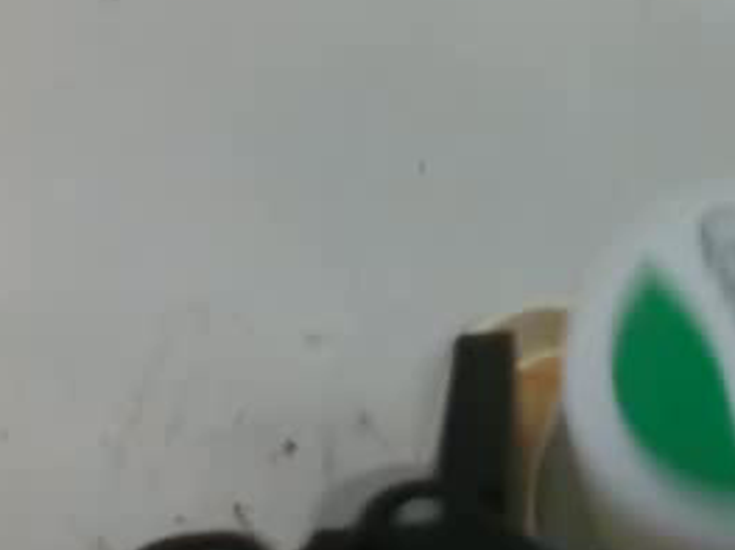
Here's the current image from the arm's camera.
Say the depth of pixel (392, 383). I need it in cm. 35.6 centimeters.
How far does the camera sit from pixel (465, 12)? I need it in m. 0.384 meters.
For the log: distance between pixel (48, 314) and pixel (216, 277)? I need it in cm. 3.8 centimeters.
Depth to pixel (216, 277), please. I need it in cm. 37.5 centimeters.
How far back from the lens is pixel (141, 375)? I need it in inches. 14.6 inches.
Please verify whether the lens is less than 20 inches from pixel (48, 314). Yes.
